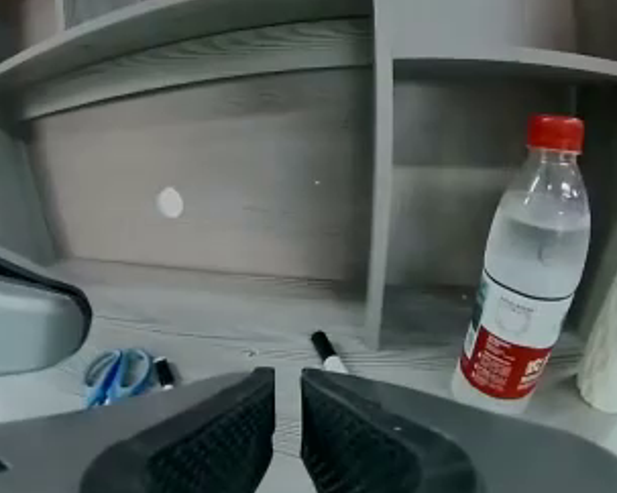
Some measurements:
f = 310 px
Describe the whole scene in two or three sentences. A dark gripper reaches in from the bottom of the view towards a pale grey desk with open shelving behind it. A clear plastic bottle stands on the right, while scissors and two marker-like items lie on the surface. Parts of a rounded grey object and a whitish object show at the left and right edges.
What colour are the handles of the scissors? Blue
Are the camera and the red cap at (554, 133) more than 30 centimeters apart? True or false? False.
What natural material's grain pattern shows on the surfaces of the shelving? Wood
Depth estimate for point (68, 381), please. Reply in plain English. Its depth is about 24.9 centimeters.
